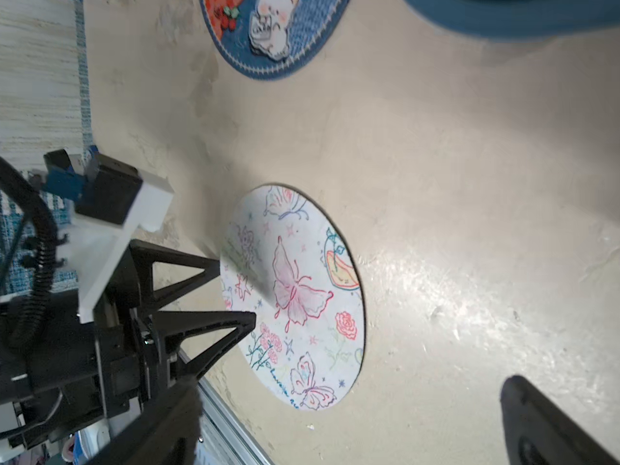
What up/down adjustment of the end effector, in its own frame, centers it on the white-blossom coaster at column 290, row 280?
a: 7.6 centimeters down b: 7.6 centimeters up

a

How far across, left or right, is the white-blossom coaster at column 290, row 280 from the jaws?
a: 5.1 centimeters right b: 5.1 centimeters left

b

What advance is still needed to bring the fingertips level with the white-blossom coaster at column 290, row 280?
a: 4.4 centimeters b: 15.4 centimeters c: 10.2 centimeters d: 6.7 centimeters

b

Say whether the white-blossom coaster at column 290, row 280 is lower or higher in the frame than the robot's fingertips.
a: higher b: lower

a

